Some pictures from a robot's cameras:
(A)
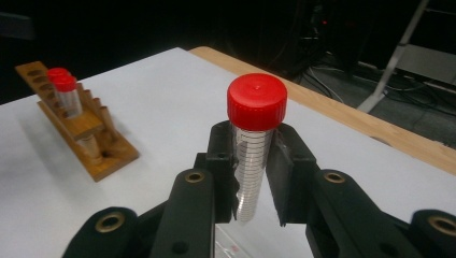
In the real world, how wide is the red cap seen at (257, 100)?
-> 1.7cm
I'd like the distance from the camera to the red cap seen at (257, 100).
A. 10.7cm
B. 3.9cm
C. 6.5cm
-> C
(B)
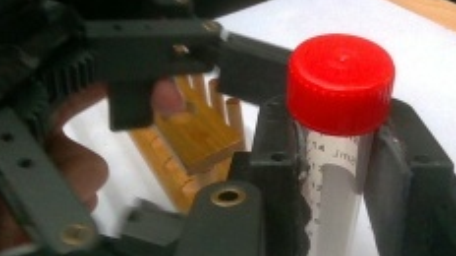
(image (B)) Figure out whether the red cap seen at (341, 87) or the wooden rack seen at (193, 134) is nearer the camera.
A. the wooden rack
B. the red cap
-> B
